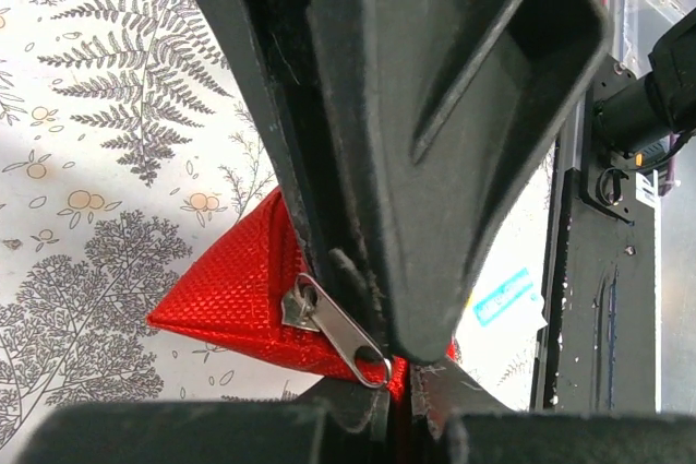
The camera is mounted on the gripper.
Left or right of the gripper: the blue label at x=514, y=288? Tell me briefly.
For the blue label at x=514, y=288, it's right.
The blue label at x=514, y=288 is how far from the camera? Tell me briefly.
14.1 inches from the camera.
